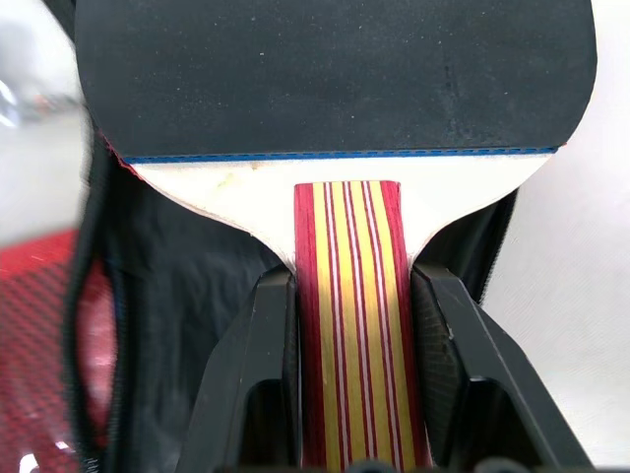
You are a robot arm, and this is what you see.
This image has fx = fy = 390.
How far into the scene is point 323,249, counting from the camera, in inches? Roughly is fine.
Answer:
about 3 inches
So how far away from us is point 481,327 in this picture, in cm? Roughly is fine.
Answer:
about 7 centimeters
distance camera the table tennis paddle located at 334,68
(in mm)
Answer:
about 102 millimeters
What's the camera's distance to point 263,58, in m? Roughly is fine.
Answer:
about 0.10 meters
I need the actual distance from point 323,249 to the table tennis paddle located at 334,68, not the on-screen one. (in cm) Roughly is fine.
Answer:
about 5 centimeters
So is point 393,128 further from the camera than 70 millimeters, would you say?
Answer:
yes
